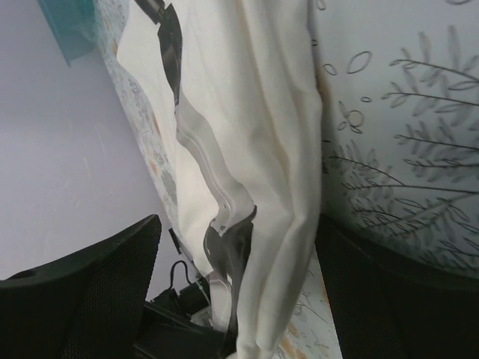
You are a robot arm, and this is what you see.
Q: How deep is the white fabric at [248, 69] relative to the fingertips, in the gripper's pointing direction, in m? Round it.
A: 0.02 meters
